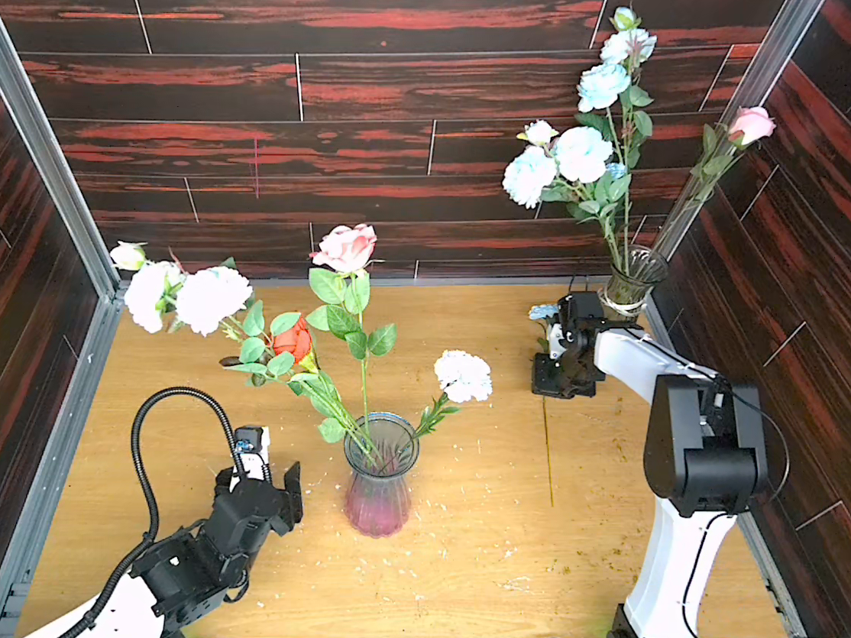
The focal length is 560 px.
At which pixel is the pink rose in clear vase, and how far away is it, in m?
(746, 124), 0.864 m
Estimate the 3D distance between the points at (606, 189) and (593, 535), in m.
0.528
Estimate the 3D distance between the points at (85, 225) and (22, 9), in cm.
38.8
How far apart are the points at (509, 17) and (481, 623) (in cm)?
88.3
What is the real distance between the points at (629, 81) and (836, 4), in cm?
29.0
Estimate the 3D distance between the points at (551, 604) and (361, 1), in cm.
90.9
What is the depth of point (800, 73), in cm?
84.0
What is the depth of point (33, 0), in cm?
81.6
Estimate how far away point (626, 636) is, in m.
0.674
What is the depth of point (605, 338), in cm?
73.4
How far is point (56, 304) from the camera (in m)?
1.054
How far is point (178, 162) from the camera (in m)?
1.013
